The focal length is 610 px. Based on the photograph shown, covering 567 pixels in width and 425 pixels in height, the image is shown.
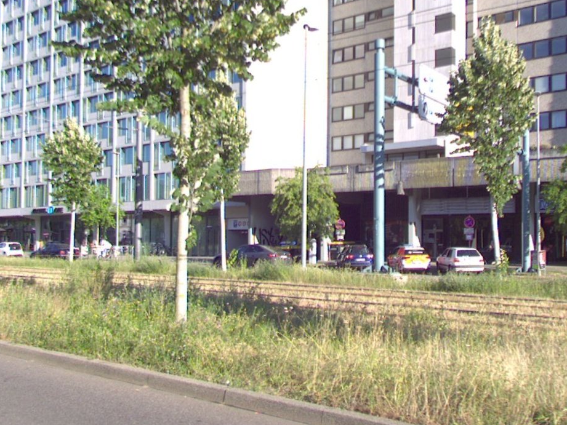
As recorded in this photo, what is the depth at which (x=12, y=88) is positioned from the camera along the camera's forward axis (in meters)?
73.7

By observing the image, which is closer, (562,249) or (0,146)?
(562,249)

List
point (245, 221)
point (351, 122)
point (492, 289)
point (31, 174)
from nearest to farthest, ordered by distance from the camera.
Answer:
1. point (492, 289)
2. point (245, 221)
3. point (351, 122)
4. point (31, 174)

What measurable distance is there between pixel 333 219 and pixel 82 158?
54.3ft

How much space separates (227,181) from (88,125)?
150ft

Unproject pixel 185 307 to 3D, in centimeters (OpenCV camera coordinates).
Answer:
(-141, 134, 888)

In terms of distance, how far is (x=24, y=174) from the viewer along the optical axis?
7155 cm

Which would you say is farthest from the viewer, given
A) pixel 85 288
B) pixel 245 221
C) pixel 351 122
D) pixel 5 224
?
pixel 5 224

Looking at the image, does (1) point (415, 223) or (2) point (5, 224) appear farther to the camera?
(2) point (5, 224)

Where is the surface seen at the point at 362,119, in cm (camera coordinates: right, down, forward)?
(732, -836, 5701)

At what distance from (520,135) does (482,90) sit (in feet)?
5.49

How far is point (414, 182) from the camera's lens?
129 feet

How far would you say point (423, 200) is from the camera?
40679 millimetres

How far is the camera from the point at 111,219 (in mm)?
51747

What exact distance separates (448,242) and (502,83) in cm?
2998

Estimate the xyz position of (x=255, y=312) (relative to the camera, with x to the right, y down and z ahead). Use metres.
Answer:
(-0.39, 1.40, 8.89)

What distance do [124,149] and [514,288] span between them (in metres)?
50.6

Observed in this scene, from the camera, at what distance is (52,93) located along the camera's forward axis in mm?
68523

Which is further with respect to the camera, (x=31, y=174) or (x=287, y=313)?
(x=31, y=174)

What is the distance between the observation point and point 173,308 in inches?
303

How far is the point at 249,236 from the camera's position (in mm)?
49726

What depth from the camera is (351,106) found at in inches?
2288

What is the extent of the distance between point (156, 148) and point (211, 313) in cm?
4988
